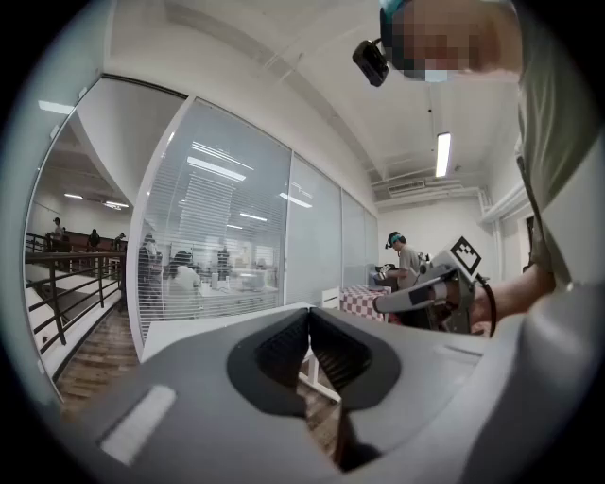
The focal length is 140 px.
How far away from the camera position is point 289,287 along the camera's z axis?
124.4 cm

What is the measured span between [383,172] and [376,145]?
88.8cm

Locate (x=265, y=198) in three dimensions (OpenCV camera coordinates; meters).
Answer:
(-0.314, -0.351, 1.136)

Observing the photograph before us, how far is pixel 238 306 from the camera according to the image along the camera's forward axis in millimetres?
904

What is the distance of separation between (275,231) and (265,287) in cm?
47.4

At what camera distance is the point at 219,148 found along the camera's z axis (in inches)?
33.48

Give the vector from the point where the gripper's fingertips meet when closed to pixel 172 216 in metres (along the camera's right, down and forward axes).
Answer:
(-0.768, -0.195, 0.546)

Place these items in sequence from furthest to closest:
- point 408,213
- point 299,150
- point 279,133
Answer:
1. point 408,213
2. point 299,150
3. point 279,133

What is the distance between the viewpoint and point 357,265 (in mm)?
2411

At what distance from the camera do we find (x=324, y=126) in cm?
198.4

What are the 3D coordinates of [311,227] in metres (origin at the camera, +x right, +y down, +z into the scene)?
(0.092, -0.151, 1.540)

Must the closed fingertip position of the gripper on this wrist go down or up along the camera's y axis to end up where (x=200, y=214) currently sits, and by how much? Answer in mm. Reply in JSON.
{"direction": "up", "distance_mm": 225}

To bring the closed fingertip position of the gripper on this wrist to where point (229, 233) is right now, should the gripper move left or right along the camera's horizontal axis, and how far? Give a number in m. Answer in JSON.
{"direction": "left", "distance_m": 0.516}

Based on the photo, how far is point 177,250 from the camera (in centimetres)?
67.3

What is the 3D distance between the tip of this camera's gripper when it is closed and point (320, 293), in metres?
1.573

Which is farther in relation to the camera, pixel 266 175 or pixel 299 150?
pixel 299 150

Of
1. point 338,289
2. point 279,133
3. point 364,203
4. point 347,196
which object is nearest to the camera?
point 279,133

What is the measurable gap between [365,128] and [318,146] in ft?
3.692

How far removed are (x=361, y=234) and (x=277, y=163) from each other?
2061 millimetres

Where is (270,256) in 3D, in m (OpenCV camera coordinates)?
(-0.263, 0.126, 1.145)

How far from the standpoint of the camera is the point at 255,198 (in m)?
1.073

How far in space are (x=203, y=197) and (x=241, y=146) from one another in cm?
53.8

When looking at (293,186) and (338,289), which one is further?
(338,289)

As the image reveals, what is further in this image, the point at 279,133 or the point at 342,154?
the point at 342,154

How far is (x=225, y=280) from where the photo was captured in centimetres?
86.9

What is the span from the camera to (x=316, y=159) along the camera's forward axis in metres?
1.707

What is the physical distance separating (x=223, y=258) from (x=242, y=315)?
414 millimetres
